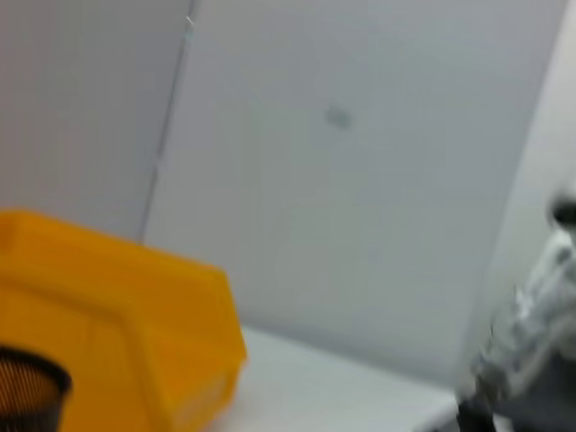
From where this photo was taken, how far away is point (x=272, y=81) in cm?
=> 82.9 centimetres
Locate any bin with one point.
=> (x=109, y=343)
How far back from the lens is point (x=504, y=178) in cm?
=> 78.7 centimetres
